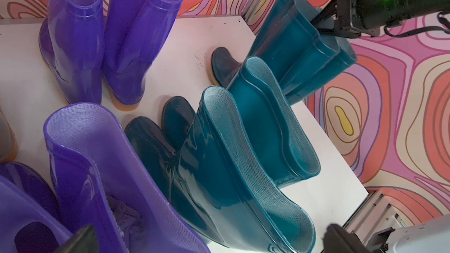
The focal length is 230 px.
The dark teal rain boot near (x=210, y=176) lies ahead of the gripper tips, along the gripper axis, by 12.6 cm.
